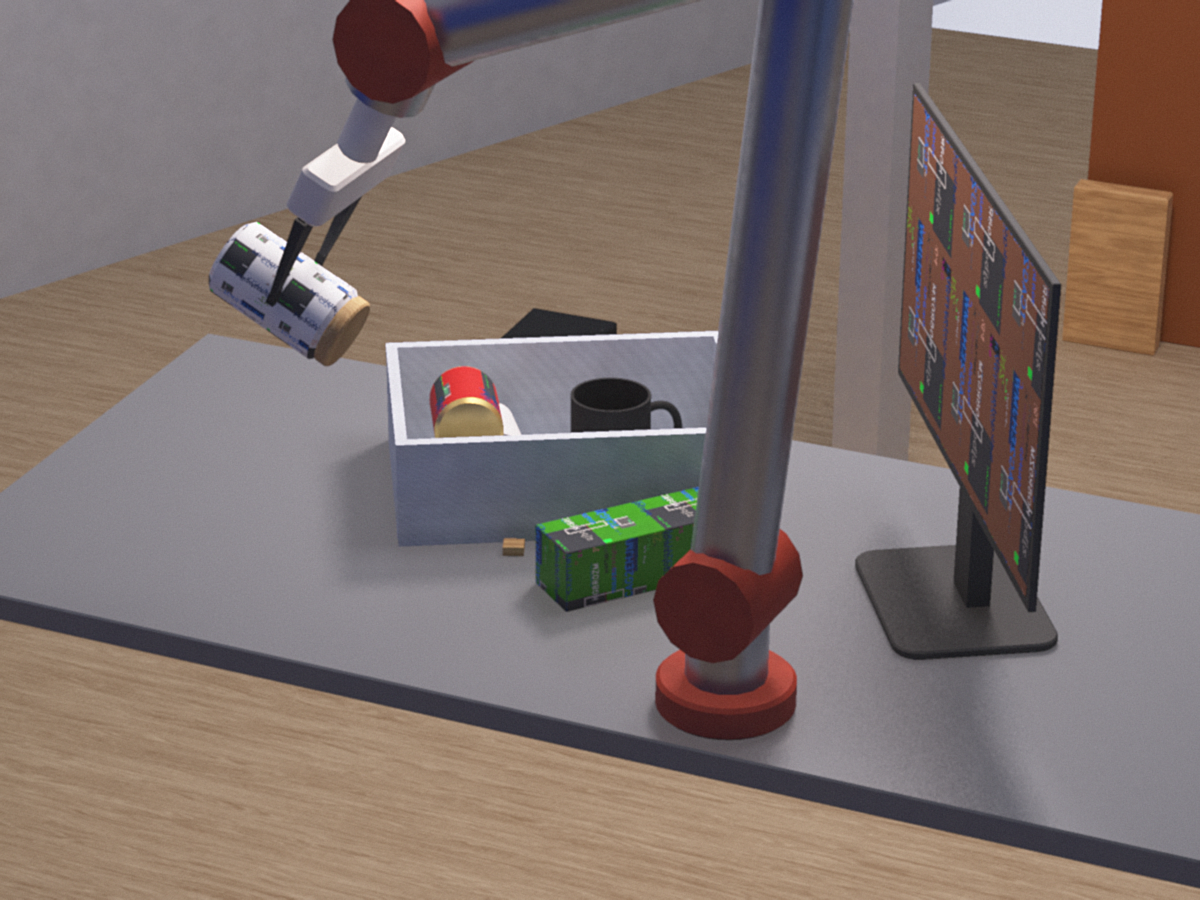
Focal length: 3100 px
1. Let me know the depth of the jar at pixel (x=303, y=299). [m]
3.00
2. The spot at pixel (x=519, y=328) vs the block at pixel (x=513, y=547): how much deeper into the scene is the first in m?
1.76
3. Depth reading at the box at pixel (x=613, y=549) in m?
3.15
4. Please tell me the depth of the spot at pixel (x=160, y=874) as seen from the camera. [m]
4.40
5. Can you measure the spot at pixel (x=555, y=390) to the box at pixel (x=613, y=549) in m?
0.39
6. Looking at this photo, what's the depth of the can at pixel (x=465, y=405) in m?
3.26
